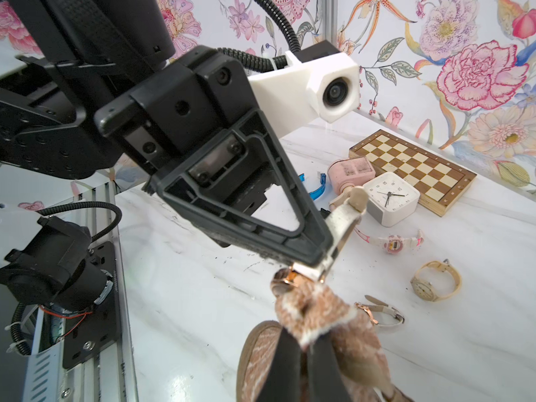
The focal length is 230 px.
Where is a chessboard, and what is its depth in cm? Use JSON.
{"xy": [441, 180], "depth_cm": 45.8}
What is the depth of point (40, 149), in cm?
13.9
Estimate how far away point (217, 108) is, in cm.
10.6
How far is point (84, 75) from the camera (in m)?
0.118
